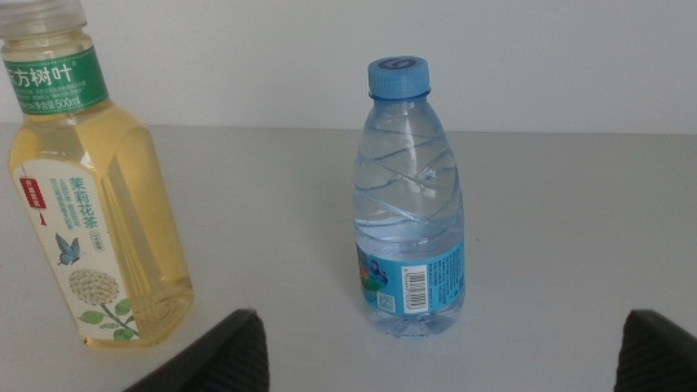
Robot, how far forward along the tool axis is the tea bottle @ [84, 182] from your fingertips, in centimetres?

17.9 cm along the approach axis.

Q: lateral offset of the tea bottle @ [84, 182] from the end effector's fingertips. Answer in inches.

6.8 in to the left or so.

